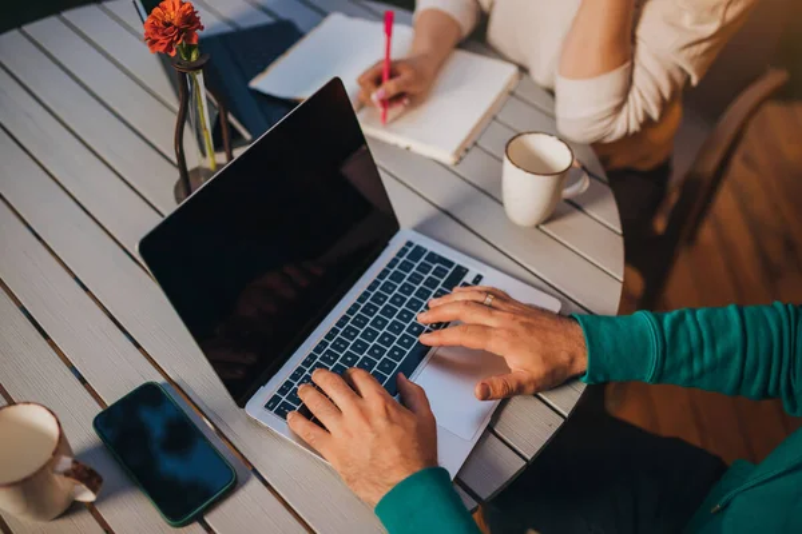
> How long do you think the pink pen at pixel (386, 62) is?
about 124 millimeters
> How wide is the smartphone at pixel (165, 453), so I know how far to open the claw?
about 69 millimeters
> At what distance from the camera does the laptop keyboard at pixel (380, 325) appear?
about 858 millimeters
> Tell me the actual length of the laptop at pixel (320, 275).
about 330 millimeters
